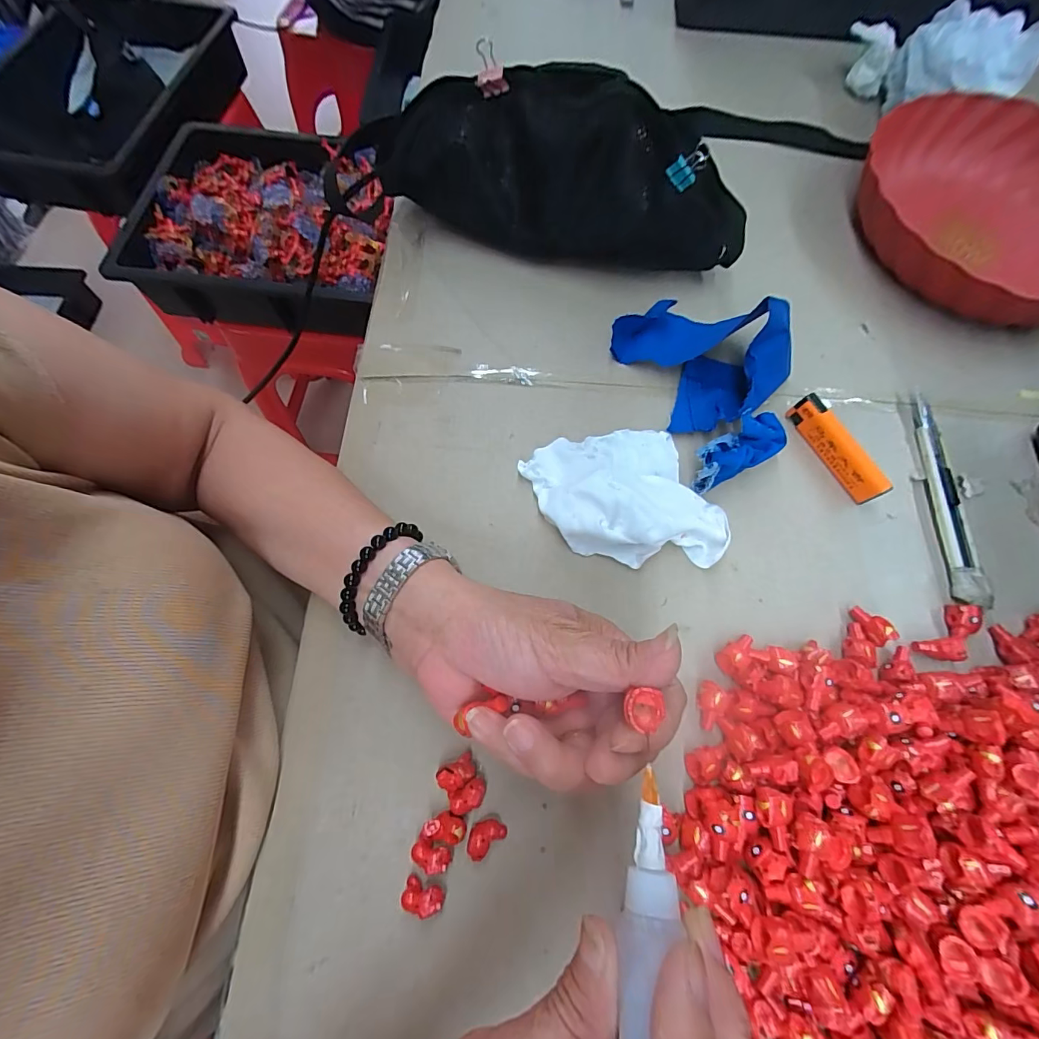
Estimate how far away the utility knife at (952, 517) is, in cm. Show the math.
Edge pixels: (915, 397), (974, 606)
Real size parallel to the image plane ≈ 15.0 cm
Apparent size = √((974 − 915)² + (606 − 397)²) = 217 px
Focal length ≈ 460 px
Distance from the camera = focal length × real size / apparent size = 460 × 15.0 / 217 = 31.8 cm
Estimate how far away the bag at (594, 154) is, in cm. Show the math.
Edge pixels: (325, 189), (866, 144)
Real size parallel to the image plane ≈ 42.0 cm
Apparent size = √((866 − 325)² + (189 − 144)²) = 543 px
Distance from the camera = focal length × real size / apparent size = 460 × 42.0 / 543 = 35.6 cm
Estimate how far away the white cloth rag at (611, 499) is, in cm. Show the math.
Edge pixels: (539, 511), (723, 511)
Real size parallel to the image plane ≈ 11.8 cm
Apparent size = 723 − 539 = 184 px
Distance from the camera = focal length × real size / apparent size = 460 × 11.8 / 184 = 29.5 cm
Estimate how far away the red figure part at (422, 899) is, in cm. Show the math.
Edge pixels: (402, 890), (443, 906)
Real size parallel to the image plane ≈ 2.2 cm
Apparent size = √((443 − 402)² + (906 − 890)²) = 44 px
Distance from the camera = focal length × real size / apparent size = 460 × 2.2 / 44 = 23.0 cm
